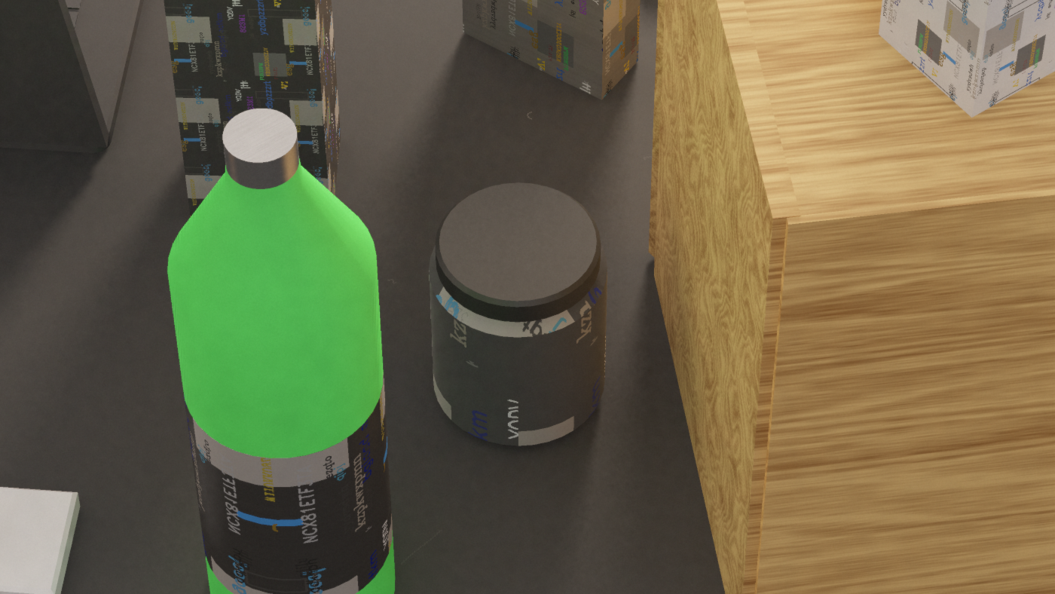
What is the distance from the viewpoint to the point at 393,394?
5.353 ft

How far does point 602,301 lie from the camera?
5.131 ft

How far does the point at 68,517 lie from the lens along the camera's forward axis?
1565 mm

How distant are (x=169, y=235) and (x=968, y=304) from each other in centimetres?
50.7

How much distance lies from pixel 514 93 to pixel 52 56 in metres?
0.264

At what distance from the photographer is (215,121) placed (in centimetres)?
164.5

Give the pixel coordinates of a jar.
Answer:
(518,313)

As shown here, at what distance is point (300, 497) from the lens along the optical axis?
1433 mm

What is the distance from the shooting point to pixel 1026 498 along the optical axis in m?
1.465

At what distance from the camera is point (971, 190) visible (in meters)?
1.311

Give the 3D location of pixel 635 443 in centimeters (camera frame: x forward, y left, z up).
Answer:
(161.1, -5.3, -7.2)

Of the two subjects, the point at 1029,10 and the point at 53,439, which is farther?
the point at 53,439

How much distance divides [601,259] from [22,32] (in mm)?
310

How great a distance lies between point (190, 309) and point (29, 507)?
24.9cm

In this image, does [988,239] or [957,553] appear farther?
[957,553]

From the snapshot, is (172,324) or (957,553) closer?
(957,553)

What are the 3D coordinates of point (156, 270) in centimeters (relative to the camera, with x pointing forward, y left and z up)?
(168.5, 19.1, 1.3)

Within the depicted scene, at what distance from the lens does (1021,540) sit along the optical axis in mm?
1490
